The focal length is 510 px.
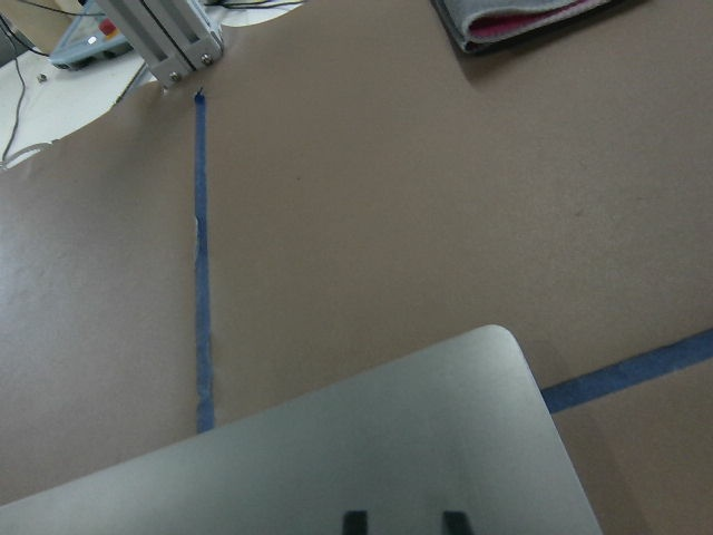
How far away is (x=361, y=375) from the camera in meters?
0.228

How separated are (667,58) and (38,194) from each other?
49.6cm

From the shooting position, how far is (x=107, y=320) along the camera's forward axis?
1.088 ft

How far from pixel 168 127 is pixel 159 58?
0.067 metres

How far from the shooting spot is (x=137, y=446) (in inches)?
10.48

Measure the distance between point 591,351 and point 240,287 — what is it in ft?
0.618

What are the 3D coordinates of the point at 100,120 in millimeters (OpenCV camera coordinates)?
(-249, -141, 499)

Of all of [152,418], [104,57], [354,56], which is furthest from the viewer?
[104,57]

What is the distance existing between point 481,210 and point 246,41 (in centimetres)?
31.2

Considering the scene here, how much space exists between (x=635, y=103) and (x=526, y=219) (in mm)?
83

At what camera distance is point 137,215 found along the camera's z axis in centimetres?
38.4

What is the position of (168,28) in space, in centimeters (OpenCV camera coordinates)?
(-15.8, -19.8, 43.0)

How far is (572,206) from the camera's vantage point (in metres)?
0.239

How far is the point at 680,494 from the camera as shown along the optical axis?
0.166 meters

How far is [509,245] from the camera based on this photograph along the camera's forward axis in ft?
0.793

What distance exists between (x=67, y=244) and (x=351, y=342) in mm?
276

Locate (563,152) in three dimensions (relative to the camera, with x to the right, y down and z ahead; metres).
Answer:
(0.103, -0.057, 0.258)

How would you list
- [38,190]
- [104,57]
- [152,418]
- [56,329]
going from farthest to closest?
[104,57] > [38,190] > [56,329] > [152,418]

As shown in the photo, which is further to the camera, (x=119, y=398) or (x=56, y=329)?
(x=56, y=329)

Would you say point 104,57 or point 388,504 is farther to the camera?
point 104,57

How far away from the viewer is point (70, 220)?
0.419 metres

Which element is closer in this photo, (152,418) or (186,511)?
(186,511)

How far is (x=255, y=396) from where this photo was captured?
0.832 ft
